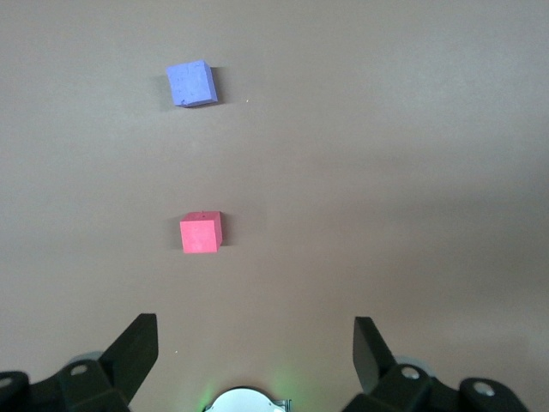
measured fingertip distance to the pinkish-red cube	43.2 centimetres
